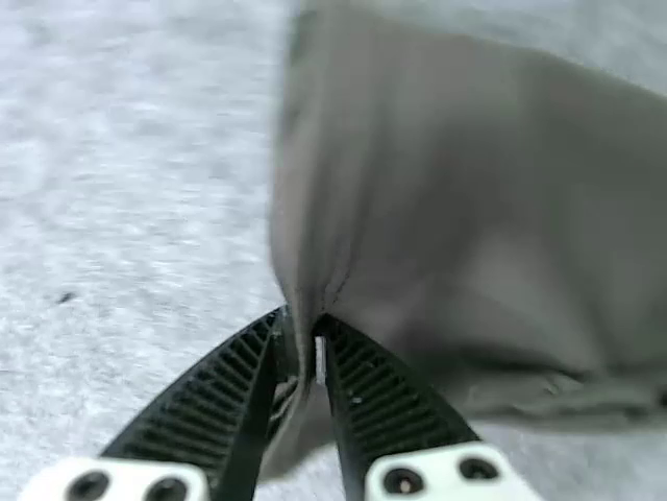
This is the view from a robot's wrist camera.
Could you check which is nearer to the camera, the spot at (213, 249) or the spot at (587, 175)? the spot at (587, 175)
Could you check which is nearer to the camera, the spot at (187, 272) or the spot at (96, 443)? the spot at (187, 272)
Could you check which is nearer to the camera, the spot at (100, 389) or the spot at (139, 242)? the spot at (139, 242)
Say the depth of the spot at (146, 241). 166 mm
